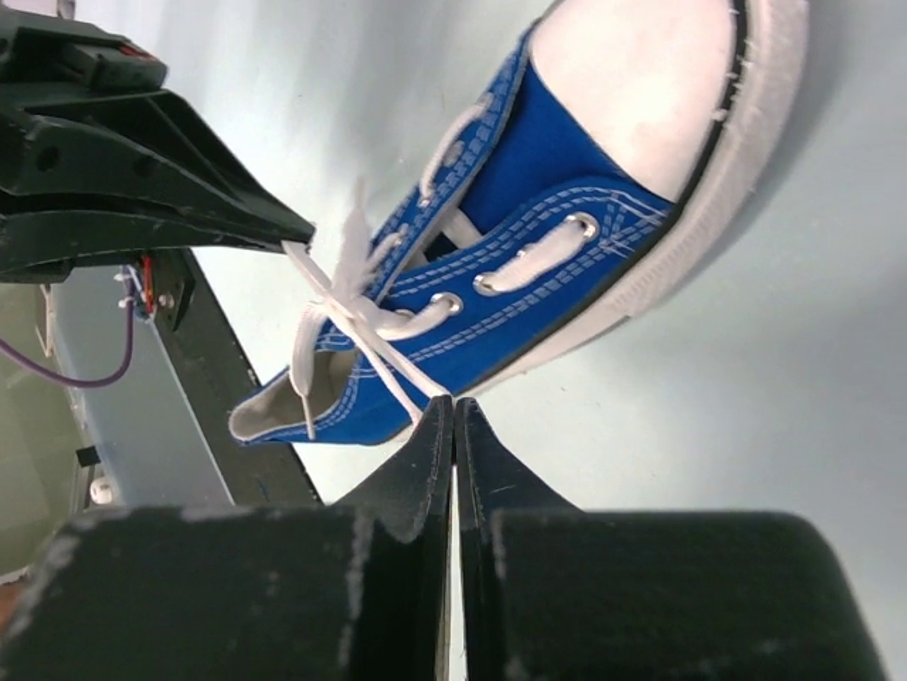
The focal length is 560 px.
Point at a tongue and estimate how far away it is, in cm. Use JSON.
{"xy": [543, 149], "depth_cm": 16.0}
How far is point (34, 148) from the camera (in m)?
0.147
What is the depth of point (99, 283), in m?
0.659
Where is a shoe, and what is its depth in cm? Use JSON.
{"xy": [618, 141], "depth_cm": 14.7}
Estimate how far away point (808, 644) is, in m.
0.030
